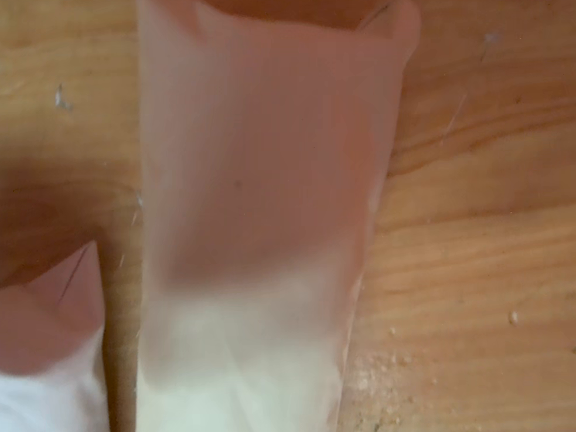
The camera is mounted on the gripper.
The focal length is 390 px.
Q: Pixel column 572, row 248 further away than pixel column 178, row 250? Reply YES or NO.
A: YES
Q: I wonder if pixel column 554, row 289 is further away from the camera than pixel column 9, row 398. Reply YES or NO.
A: YES
Q: Work out how far pixel column 413, row 104 is from pixel column 572, row 248. Tell me briefly.
A: I'd say 7.5 centimetres.
Q: Work out how far pixel column 9, row 398 is from pixel column 507, row 118. Tell me briefly.
A: About 17.2 centimetres apart.
